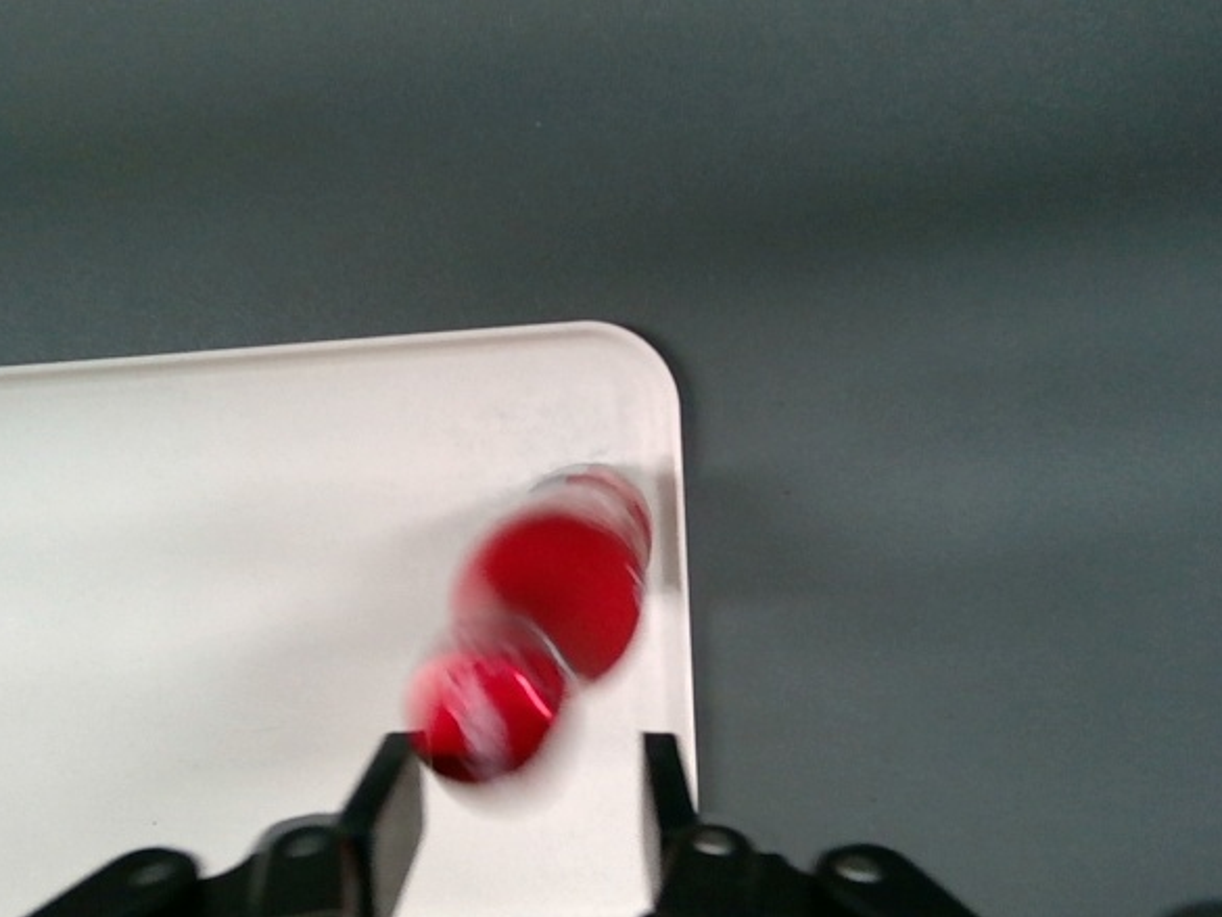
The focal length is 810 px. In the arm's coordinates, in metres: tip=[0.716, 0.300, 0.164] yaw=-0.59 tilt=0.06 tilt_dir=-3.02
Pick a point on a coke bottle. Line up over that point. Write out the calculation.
Coke bottle: at (529, 625)
Where the gripper would land: (520, 770)
Error right in the picture: about 0.000 m
Error up in the picture: about 0.020 m
Picture right, in the arm's axes = (cos(yaw), sin(yaw)) = (cos(-0.59), sin(-0.59)) = (0.831, -0.556)
Picture up, in the arm's axes = (-sin(yaw), cos(yaw)) = (0.556, 0.831)
Move = error right * picture right + error up * picture up = 0.000 * (0.831, -0.556) + 0.020 * (0.556, 0.831) = (0.011, 0.017) m
Target = tip + move = (0.716, 0.300) + (0.011, 0.017) = (0.727, 0.317) m
Distance to move = sqrt(0.011^2 + 0.017^2) = 0.02025 m
Lined up to begin with (within 0.02 m)? 0.02025 >= 0.02, so no
